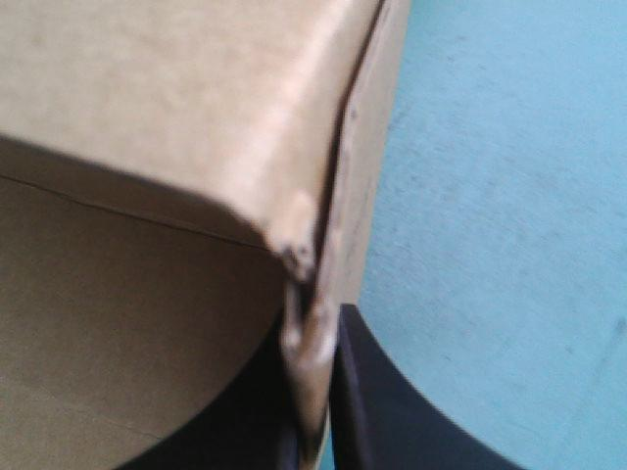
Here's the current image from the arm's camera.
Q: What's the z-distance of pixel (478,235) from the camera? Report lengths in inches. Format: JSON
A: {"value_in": 12.3}
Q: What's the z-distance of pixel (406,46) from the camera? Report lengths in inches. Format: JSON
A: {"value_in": 14.2}
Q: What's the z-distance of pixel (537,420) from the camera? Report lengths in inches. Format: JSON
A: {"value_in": 10.9}
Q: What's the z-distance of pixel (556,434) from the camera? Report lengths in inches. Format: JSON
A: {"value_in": 10.8}
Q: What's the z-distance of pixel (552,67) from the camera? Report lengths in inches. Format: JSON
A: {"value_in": 14.3}
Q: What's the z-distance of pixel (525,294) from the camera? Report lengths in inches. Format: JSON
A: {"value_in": 11.9}
